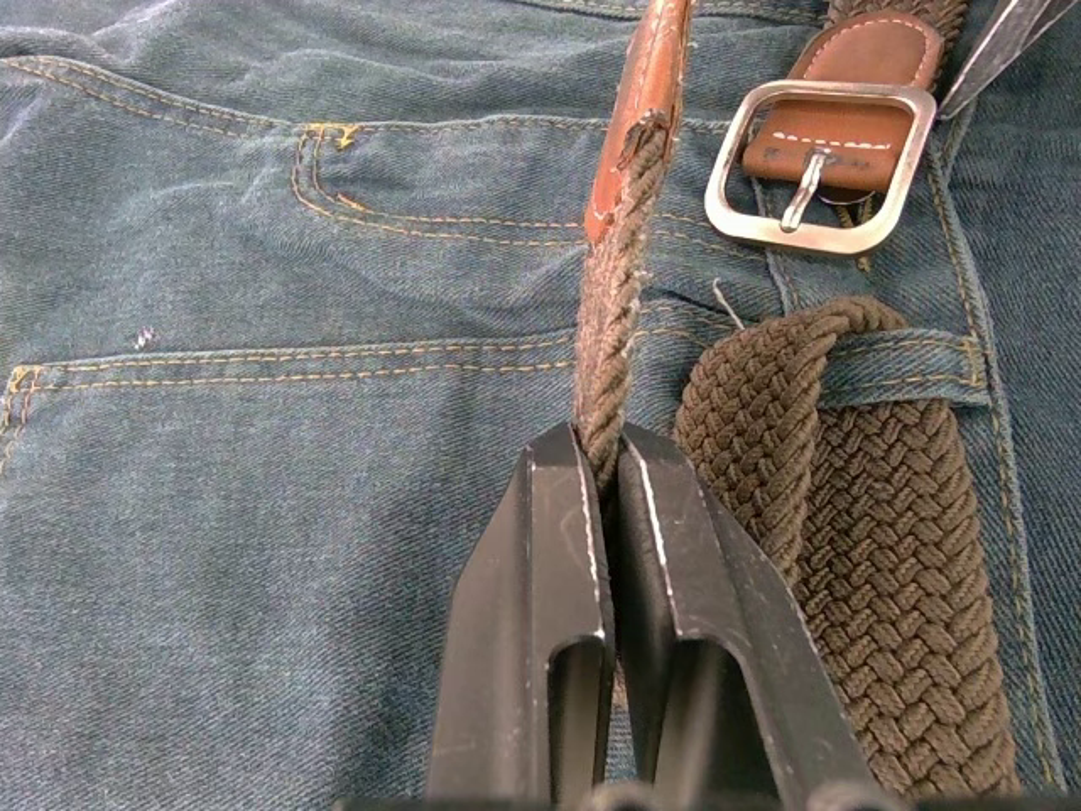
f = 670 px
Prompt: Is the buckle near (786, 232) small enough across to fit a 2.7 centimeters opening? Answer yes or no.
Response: no

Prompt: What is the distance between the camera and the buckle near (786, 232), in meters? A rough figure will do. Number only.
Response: 0.14

